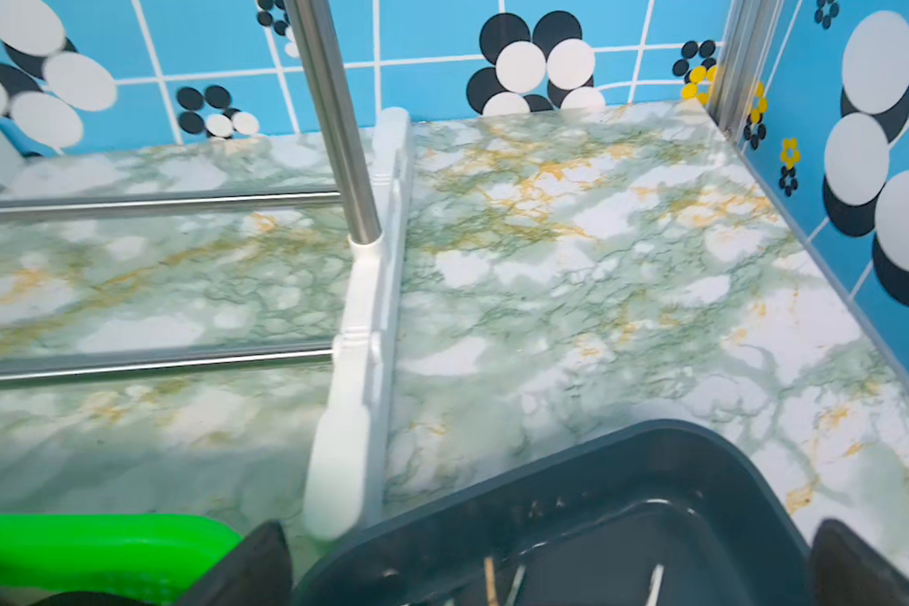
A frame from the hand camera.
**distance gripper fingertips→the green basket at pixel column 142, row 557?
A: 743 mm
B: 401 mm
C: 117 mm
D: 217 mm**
D

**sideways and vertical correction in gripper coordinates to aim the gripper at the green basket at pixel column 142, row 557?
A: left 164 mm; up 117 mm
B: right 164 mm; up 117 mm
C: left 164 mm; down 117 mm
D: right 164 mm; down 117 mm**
C

